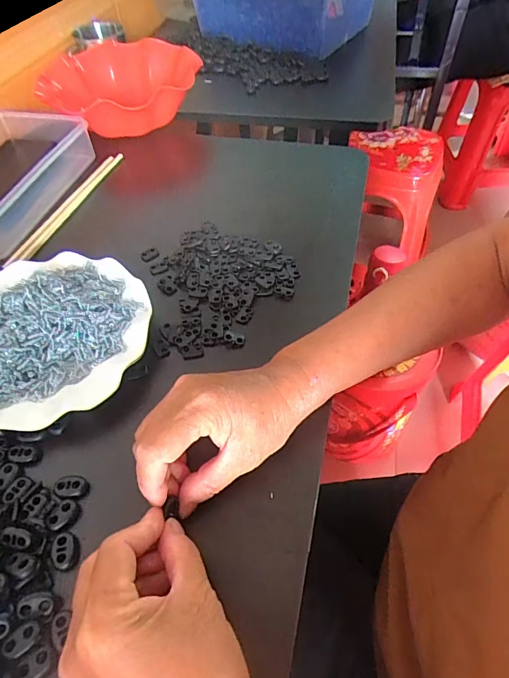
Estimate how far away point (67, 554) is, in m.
0.27
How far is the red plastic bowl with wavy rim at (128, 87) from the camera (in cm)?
65.0
